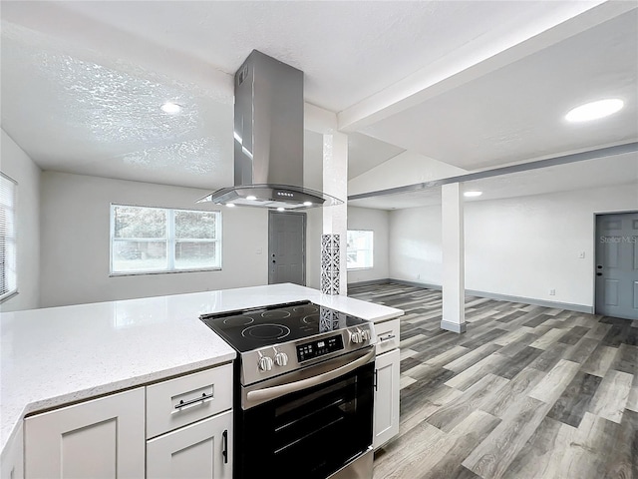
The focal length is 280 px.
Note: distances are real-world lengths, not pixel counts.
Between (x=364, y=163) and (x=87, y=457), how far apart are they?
208 inches

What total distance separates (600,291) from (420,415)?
5.20 metres

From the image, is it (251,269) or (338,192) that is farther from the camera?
(251,269)

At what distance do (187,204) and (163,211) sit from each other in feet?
1.40

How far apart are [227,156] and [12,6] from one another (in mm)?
2651

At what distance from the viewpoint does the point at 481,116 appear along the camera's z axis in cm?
240

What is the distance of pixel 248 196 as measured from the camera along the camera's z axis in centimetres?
160

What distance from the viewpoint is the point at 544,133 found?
273cm

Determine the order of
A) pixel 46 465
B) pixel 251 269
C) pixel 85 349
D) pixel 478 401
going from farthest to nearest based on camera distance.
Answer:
pixel 251 269
pixel 478 401
pixel 85 349
pixel 46 465

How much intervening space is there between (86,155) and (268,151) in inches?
128

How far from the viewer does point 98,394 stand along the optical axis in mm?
918

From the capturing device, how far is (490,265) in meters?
6.44

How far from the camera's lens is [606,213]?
4875 mm

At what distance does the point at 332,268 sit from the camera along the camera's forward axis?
2.33 meters

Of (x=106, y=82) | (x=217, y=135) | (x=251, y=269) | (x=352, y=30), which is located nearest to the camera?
(x=352, y=30)

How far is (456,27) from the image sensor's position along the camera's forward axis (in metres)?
1.42

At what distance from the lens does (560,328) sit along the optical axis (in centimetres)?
429

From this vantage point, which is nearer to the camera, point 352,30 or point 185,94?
point 352,30

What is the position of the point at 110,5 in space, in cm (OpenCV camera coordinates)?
(-95, -107, 128)

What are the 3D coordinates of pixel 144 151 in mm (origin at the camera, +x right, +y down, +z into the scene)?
(-2184, -1101, 3486)

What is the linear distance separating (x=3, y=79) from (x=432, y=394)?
13.3 feet

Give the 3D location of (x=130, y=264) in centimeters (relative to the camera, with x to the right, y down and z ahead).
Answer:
(-328, 44, 484)

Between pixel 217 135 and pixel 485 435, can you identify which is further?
pixel 217 135
